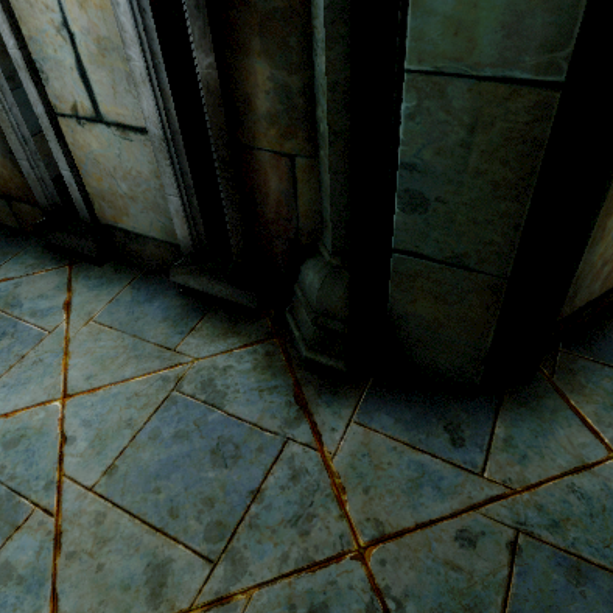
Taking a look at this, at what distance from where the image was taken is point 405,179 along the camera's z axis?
1454 millimetres

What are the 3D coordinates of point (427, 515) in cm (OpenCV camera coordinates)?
(38, 67, 167)

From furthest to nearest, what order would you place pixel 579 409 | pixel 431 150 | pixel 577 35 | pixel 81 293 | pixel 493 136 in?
1. pixel 81 293
2. pixel 579 409
3. pixel 431 150
4. pixel 493 136
5. pixel 577 35

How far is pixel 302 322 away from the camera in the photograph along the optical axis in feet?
6.75

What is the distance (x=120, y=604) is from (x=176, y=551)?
0.21 metres

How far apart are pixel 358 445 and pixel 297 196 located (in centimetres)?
94

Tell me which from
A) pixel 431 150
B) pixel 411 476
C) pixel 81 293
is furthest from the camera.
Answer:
pixel 81 293

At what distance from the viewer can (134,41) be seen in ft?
5.35

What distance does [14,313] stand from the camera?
2.45 metres

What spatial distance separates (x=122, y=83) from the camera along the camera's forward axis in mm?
1840

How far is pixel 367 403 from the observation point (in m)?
1.98

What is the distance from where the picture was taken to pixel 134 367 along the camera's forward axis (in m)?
2.16

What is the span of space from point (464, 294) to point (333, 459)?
0.74 m

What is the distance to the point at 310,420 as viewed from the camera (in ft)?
6.35

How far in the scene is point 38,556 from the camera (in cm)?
163

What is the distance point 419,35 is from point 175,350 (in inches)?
62.9

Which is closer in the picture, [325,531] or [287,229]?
[325,531]

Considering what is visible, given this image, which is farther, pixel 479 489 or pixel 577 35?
pixel 479 489

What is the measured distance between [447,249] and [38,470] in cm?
166

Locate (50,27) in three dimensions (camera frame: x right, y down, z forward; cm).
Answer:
(-99, -107, 181)

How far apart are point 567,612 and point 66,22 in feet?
8.26

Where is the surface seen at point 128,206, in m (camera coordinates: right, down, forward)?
(-0.87, -0.49, 2.34)

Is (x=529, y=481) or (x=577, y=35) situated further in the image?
(x=529, y=481)
